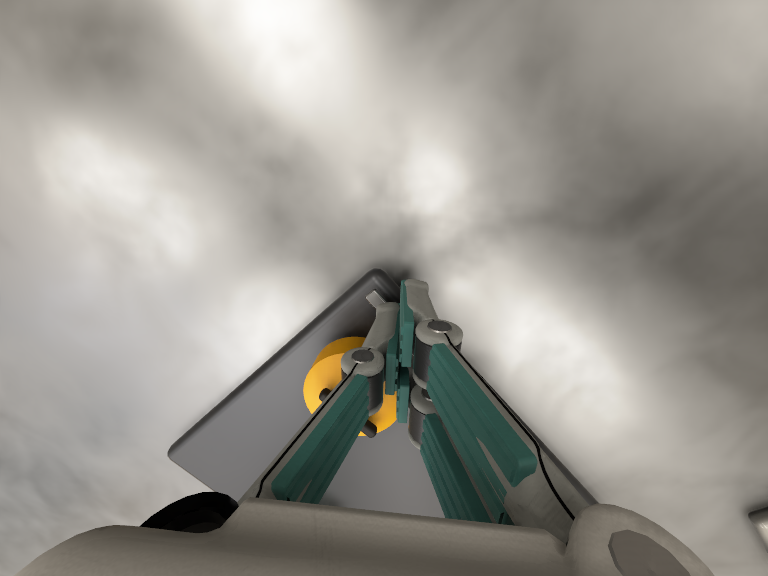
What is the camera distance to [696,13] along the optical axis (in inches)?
4.36

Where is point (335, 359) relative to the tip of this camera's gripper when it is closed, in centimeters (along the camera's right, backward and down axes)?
(-3.1, -0.3, 1.3)

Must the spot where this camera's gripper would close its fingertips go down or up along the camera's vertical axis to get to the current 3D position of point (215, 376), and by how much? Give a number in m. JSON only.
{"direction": "down", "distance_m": 0.040}

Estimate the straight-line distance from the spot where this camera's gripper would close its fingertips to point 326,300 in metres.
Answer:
0.06

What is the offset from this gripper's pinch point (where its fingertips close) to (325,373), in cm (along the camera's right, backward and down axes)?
(-3.6, -0.3, 2.0)

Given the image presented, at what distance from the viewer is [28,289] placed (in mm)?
178

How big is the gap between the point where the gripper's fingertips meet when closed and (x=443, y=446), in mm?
58

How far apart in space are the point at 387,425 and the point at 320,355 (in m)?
0.05

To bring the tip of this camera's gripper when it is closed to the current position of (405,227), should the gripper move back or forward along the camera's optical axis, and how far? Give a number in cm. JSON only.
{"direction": "forward", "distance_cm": 1.8}

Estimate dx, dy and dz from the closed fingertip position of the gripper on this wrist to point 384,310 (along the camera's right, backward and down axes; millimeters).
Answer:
(-7, -1, -11)

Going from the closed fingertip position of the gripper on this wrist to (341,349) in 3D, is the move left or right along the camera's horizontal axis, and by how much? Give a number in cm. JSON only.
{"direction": "left", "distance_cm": 2.9}

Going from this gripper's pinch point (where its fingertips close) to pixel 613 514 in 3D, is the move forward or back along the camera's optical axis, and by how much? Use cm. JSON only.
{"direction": "back", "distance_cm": 9.2}

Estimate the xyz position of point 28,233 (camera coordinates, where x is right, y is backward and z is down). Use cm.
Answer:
(-21.6, -16.5, -3.3)

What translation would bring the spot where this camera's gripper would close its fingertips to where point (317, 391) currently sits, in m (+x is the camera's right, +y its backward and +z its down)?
(-0.041, -0.005, 0.030)

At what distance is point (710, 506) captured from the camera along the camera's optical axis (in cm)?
19.4

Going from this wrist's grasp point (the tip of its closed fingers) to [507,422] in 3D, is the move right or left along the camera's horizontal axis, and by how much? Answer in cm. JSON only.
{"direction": "right", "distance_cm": 1.6}

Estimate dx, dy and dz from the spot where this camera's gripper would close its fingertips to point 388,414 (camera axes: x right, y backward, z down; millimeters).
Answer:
(-5, -8, 42)

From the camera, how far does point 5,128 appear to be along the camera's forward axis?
0.478ft

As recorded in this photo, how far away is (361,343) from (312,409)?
43 mm
